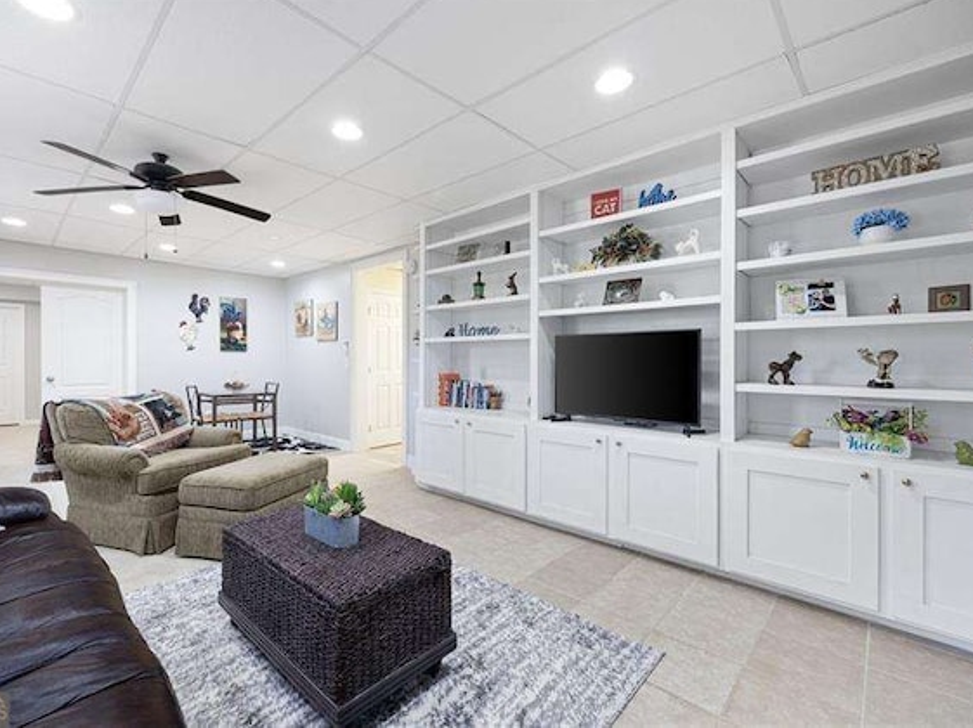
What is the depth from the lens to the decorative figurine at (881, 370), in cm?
228.1
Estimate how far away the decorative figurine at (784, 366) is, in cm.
257.0
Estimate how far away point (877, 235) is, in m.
2.246
